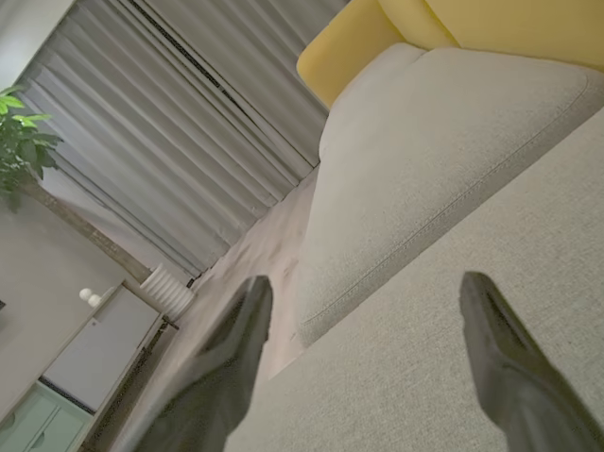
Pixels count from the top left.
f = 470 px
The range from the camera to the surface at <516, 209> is thirty-seven centimetres.
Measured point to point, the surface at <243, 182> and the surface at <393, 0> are two hundred twenty-five centimetres apart.
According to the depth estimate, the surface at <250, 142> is three hundred seventy-eight centimetres from the camera.
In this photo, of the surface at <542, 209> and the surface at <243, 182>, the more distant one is the surface at <243, 182>.
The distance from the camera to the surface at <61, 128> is three hundred ninety centimetres.
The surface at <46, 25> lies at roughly three hundred fifty-seven centimetres from the camera.
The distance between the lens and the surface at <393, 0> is one hundred ninety-two centimetres.
